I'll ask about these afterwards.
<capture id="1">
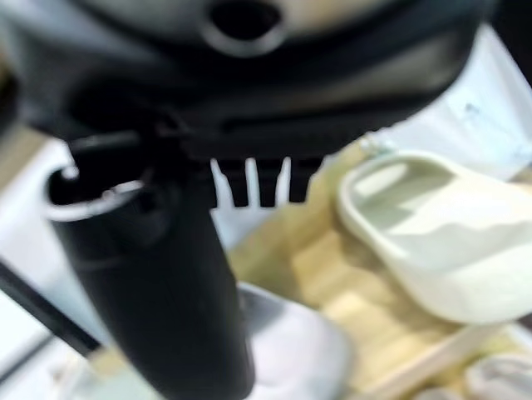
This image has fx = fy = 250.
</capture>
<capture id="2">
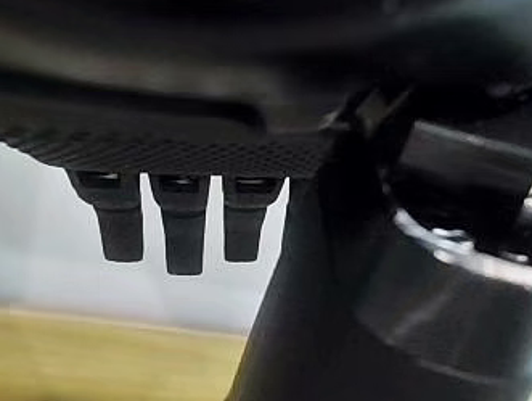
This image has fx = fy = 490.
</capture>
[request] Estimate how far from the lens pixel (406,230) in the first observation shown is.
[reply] The depth is 8.7 in.
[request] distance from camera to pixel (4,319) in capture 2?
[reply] Maybe 9.3 in.
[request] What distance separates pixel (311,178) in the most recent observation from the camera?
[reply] Its depth is about 2.8 in.
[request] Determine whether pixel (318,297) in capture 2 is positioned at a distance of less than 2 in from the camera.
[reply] No.
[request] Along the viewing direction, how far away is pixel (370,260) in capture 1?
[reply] Close to 9.9 in.
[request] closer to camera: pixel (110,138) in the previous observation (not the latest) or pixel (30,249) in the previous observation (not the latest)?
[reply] That's pixel (110,138) in the previous observation (not the latest).
